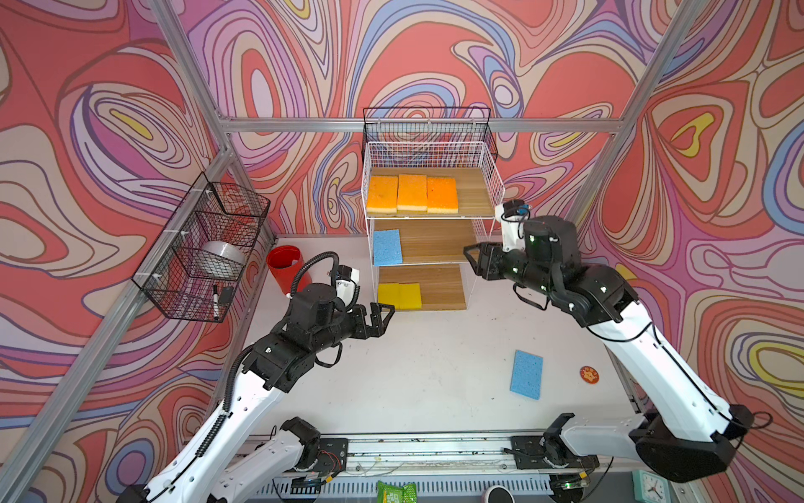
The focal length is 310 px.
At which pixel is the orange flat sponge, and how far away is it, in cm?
(382, 196), 70.7 cm
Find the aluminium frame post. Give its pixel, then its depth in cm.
(683, 19), 73.3 cm
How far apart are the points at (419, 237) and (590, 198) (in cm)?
70.4
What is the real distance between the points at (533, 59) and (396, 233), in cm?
59.8
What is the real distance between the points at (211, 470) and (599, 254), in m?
1.188
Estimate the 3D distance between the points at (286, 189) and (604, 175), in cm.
111.2
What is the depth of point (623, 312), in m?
0.413
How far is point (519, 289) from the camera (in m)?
1.083
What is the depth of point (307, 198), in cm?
113.9
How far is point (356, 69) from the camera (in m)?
0.840
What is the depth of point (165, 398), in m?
0.703
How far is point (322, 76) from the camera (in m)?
0.849
